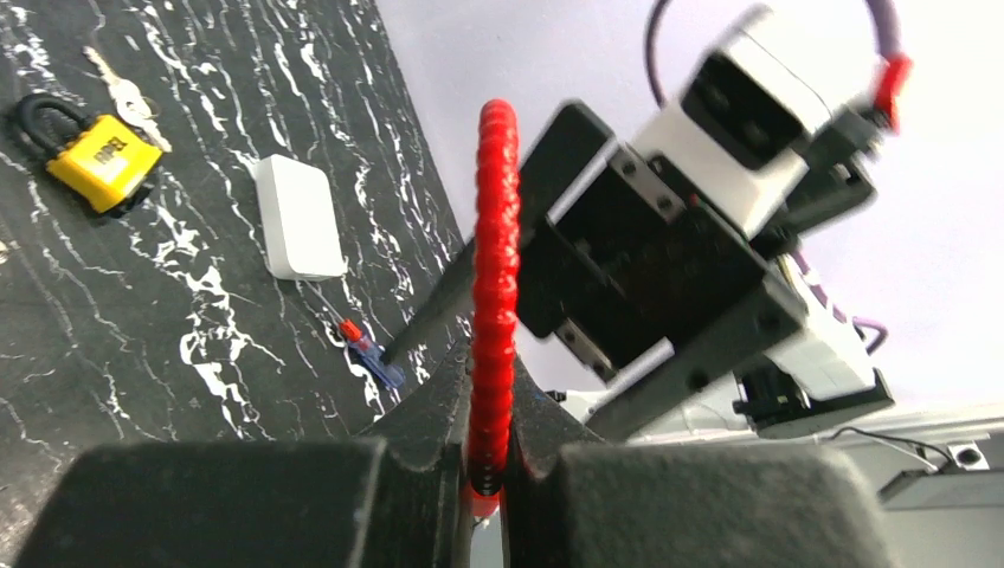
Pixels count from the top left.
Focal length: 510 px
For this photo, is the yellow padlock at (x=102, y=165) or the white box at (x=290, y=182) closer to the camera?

Closer: the yellow padlock

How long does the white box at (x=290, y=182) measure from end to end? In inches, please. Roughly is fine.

About 4 inches.

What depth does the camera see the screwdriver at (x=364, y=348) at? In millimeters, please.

About 502 millimeters from the camera.

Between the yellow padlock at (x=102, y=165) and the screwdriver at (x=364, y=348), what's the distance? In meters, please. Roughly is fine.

It comes to 0.27 meters.

